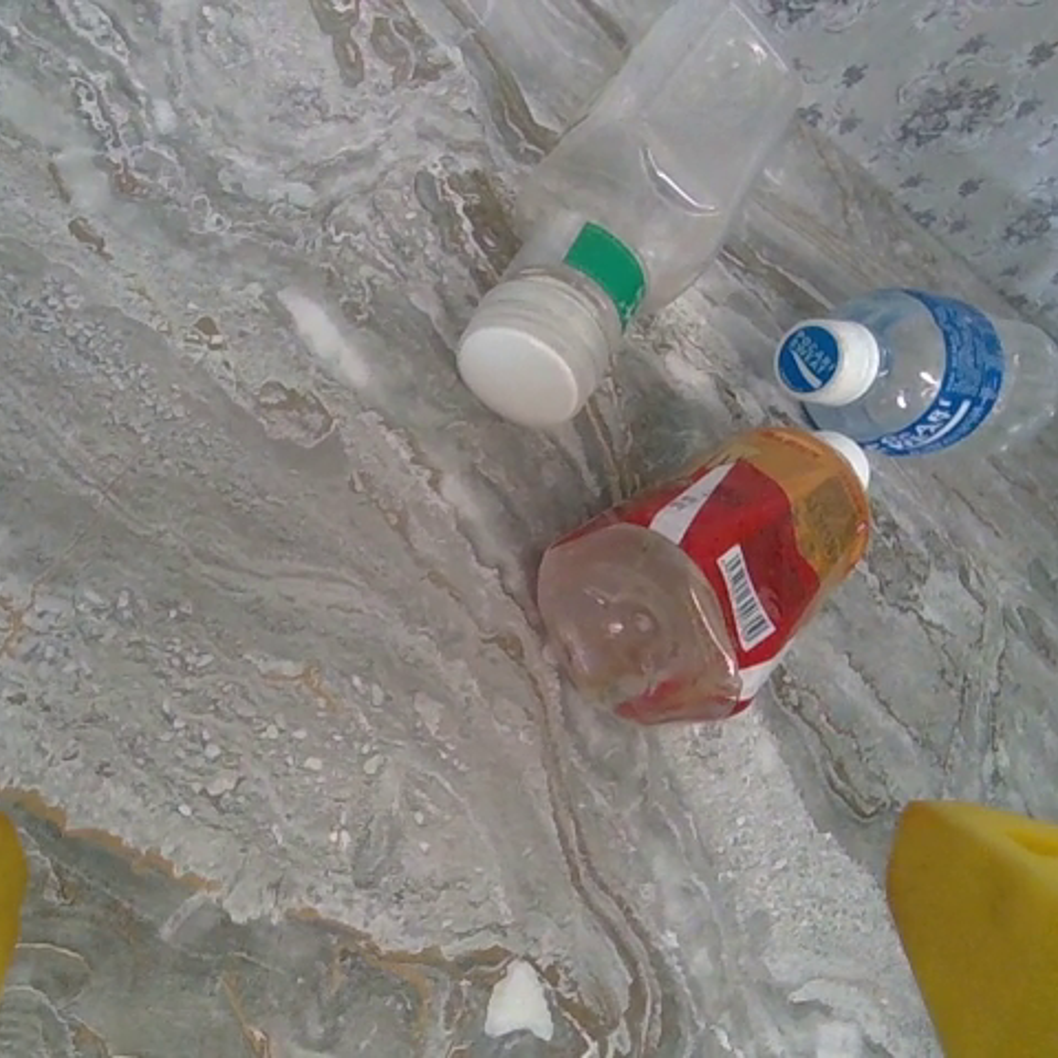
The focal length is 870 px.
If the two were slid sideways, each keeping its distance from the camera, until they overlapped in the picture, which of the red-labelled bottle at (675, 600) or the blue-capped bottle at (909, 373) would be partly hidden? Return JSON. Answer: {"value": "the blue-capped bottle"}
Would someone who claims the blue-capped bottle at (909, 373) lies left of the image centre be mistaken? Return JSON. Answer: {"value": "yes"}
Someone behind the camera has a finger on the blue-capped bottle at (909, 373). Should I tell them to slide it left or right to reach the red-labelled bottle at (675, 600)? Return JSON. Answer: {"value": "left"}
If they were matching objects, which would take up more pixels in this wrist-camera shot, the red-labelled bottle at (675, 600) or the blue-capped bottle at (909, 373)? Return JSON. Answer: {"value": "the red-labelled bottle"}
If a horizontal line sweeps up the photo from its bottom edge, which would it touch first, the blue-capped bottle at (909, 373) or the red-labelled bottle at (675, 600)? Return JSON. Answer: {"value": "the red-labelled bottle"}
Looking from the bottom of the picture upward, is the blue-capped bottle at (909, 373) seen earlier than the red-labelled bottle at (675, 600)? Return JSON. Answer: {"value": "no"}
